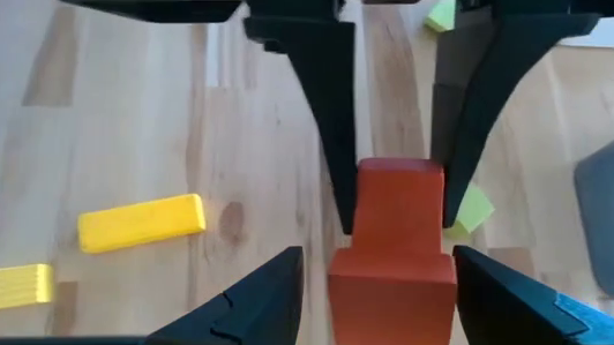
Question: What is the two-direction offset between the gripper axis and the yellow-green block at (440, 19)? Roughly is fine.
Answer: right 0.07 m and up 0.09 m

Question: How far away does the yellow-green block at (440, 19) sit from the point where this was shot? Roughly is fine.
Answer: 0.33 m

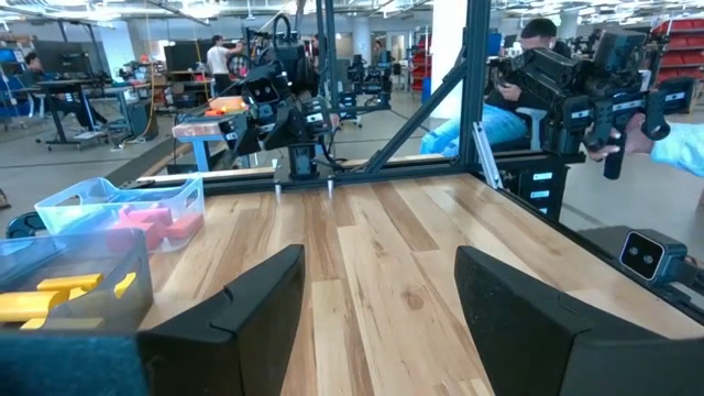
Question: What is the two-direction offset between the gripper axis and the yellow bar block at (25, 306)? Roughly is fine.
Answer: left 0.35 m and down 0.17 m

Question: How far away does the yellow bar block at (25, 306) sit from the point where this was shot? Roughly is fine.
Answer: 0.36 m

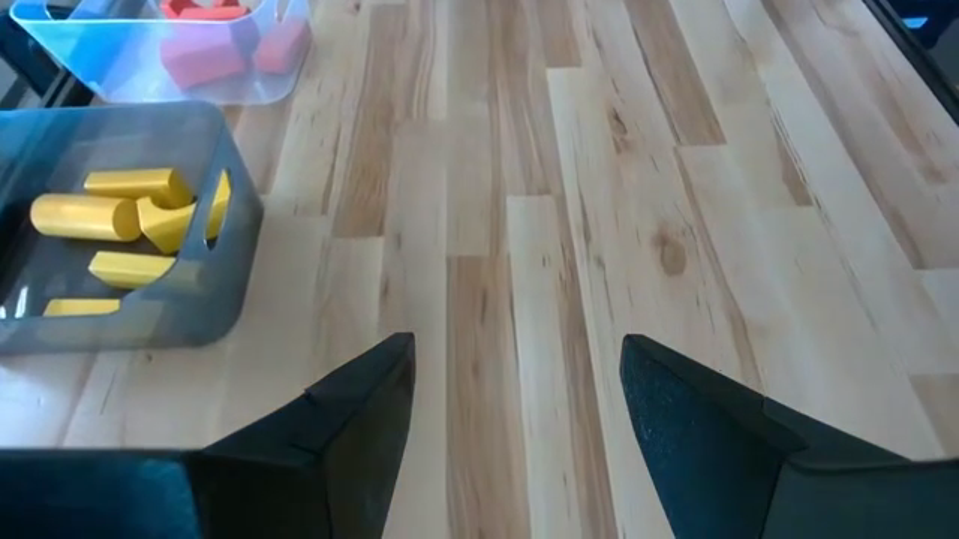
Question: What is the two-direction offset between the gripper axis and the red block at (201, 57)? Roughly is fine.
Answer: left 0.23 m and up 0.09 m

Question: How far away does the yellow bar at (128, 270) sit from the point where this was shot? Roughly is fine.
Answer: 0.31 m

